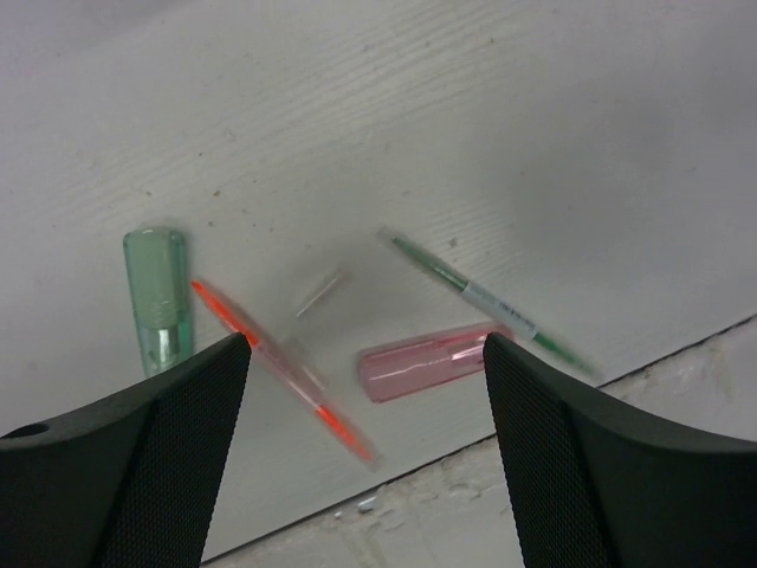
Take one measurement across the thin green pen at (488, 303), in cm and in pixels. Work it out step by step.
Actual size ≈ 14.7 cm
Opposite edges: (379, 230), (590, 372)
Size in pixels = √((590 - 379)² + (372 - 230)²) = 254 px
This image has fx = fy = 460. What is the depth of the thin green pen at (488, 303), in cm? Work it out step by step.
Depth = focal length × actual size / size in pixels = 460 × 14.7 / 254 = 26.6 cm
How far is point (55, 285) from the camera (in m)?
0.232
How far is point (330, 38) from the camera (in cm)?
21.8
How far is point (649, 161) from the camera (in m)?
0.243
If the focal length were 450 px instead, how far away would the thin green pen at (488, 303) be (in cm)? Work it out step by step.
Depth = focal length × actual size / size in pixels = 450 × 14.7 / 254 = 26.0 cm
